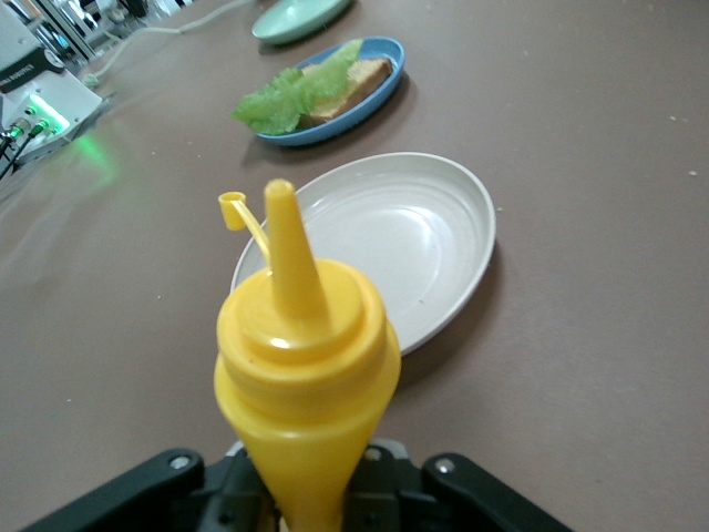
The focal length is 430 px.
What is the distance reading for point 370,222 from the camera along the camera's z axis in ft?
1.118

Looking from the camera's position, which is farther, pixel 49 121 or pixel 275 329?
pixel 49 121

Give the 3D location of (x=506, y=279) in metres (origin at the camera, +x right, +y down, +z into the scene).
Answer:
(0.093, 0.007, 0.266)

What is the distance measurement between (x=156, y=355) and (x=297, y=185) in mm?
203

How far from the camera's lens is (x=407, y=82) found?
479mm

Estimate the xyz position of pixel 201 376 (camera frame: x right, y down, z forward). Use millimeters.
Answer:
(-116, 80, 316)

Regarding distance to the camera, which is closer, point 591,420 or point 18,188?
point 591,420

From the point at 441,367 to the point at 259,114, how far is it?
36.5 centimetres

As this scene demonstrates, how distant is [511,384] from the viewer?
22.5 cm

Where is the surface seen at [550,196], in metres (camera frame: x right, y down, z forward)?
(0.133, -0.049, 0.294)

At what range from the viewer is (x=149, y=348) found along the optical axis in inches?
14.15

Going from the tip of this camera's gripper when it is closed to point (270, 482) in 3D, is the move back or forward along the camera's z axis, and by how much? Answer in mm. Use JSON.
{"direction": "back", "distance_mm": 62}

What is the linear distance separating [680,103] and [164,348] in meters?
0.433

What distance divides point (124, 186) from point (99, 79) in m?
0.807

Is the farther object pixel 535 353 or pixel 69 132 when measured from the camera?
pixel 69 132

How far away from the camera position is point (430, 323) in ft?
0.820

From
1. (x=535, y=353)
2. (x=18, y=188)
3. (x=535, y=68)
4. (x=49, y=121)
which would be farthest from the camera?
(x=49, y=121)

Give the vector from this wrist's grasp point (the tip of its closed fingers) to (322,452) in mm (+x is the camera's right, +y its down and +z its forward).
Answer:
(3, -19, -70)

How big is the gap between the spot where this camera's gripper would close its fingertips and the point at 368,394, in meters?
0.077

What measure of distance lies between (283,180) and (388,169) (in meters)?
0.140

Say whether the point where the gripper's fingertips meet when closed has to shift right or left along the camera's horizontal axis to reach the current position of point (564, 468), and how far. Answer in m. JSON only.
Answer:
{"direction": "right", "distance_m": 0.104}

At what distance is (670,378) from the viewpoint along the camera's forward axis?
198 mm

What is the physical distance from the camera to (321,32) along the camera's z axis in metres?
0.700

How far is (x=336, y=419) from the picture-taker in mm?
92

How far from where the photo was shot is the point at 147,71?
39.84 inches

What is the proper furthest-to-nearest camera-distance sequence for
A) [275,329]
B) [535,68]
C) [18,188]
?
[18,188] > [535,68] > [275,329]

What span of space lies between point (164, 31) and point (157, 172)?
905mm
